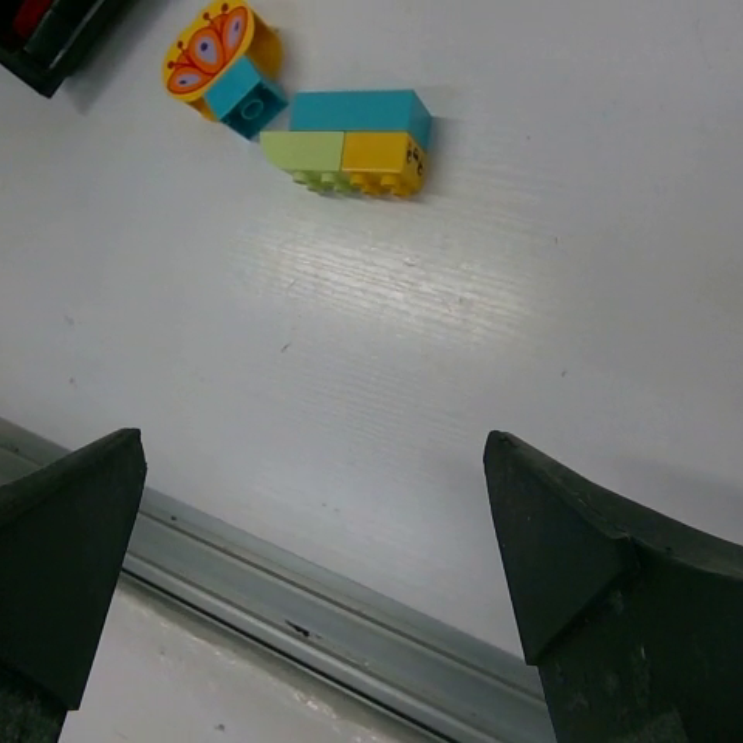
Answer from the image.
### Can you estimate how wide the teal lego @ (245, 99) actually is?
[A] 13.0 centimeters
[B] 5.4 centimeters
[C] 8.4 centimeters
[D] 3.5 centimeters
[D]

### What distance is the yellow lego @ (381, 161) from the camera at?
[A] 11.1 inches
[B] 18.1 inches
[A]

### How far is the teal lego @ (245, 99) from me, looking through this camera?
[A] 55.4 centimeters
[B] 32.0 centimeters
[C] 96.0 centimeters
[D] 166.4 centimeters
[B]

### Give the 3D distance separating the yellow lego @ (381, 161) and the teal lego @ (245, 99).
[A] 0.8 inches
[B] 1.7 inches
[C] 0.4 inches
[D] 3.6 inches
[D]

